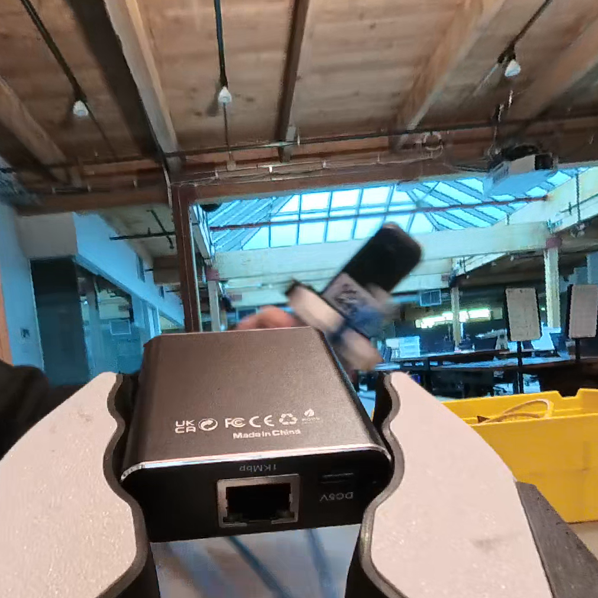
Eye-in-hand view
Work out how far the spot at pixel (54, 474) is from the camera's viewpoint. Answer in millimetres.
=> about 80 mm
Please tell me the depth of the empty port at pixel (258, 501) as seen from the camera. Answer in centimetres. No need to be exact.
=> about 9 cm
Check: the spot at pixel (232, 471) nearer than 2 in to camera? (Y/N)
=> N
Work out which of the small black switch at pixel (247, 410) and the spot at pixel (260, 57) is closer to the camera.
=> the small black switch at pixel (247, 410)
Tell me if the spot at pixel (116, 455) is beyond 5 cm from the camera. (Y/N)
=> Y
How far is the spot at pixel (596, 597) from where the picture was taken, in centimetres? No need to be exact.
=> about 6 cm
